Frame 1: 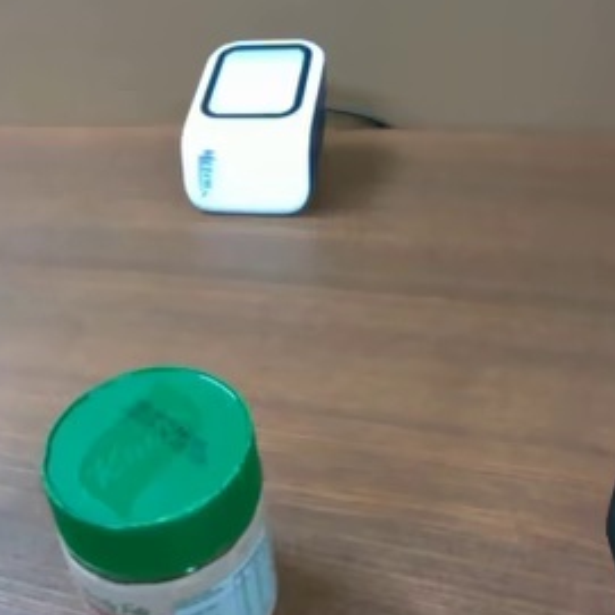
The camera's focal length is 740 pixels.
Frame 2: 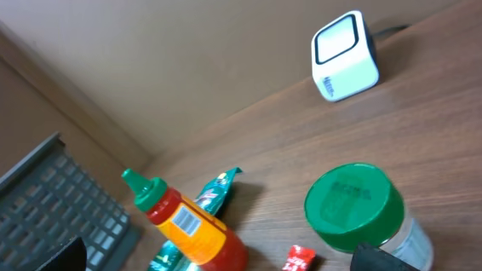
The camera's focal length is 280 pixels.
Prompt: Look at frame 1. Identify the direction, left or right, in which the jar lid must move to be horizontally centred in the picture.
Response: Right

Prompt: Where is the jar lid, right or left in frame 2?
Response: Right

